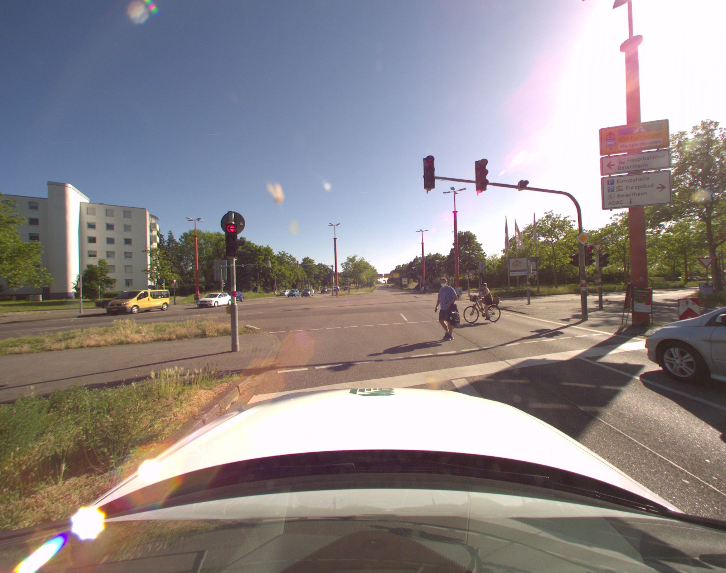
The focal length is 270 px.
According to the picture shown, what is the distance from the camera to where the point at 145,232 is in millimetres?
57148

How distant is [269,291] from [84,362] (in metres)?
73.3

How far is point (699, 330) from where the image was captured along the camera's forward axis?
13.1 feet

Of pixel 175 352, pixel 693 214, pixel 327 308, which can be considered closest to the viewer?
pixel 175 352

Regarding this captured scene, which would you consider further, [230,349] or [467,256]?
[467,256]

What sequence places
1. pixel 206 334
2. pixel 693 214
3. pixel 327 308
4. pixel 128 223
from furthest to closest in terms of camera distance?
pixel 128 223 > pixel 693 214 > pixel 327 308 > pixel 206 334

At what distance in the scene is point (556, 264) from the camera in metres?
37.0

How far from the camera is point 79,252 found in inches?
2023

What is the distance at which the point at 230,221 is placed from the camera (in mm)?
6901

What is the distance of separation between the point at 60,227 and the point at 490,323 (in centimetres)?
7044

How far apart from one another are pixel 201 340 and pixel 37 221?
2737 inches

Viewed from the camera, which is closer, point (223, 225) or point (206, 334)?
point (223, 225)

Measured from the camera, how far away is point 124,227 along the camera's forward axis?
5550 centimetres

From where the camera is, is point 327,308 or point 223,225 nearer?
point 223,225

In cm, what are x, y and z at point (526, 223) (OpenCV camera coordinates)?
(2239, -857, 3835)

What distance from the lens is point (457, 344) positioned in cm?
711

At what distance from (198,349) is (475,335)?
7910mm

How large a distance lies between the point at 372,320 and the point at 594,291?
1440 inches

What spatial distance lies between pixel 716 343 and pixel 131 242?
247 feet

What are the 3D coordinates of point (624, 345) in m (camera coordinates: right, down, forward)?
(6.28, 1.46, 6.65)

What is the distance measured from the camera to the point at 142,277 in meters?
56.5

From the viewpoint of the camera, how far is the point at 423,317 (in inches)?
521

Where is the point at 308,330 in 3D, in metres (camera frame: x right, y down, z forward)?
(-2.19, 1.66, 10.04)
